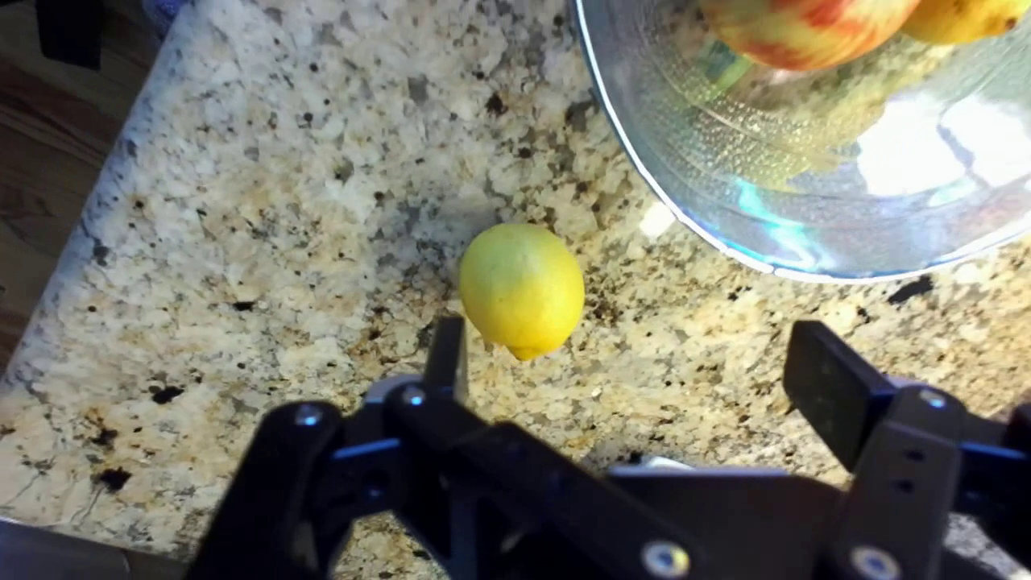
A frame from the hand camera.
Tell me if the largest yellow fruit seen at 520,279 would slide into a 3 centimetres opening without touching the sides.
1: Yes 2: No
2: No
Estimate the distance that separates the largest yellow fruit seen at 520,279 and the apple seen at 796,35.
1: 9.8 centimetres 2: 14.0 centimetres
2: 14.0 centimetres
